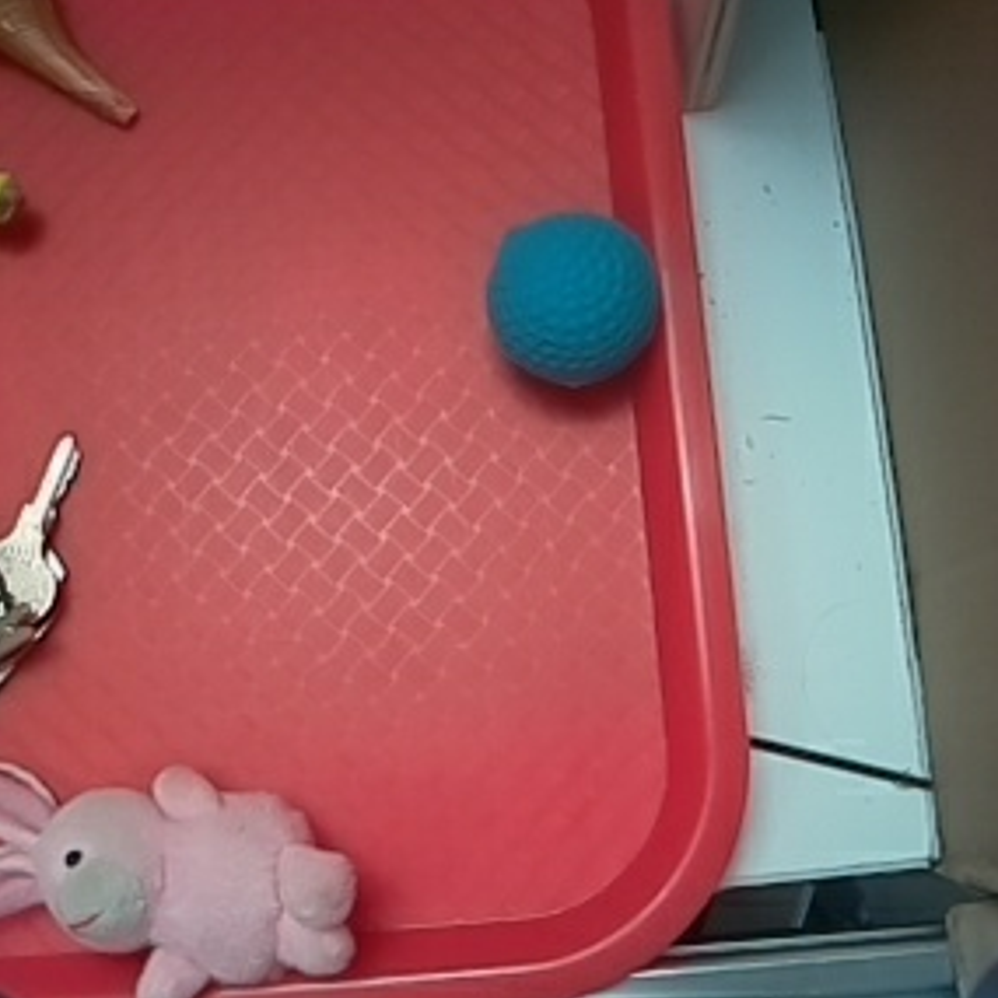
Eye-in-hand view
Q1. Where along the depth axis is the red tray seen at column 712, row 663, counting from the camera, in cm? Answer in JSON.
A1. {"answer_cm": 27.9}

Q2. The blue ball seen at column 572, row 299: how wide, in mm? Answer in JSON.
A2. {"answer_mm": 41}

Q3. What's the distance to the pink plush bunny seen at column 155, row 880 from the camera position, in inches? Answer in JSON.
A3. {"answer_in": 10.4}

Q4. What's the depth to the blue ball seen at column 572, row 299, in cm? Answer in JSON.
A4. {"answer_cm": 26.9}

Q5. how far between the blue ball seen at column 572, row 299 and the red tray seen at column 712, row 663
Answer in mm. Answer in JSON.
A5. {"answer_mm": 93}

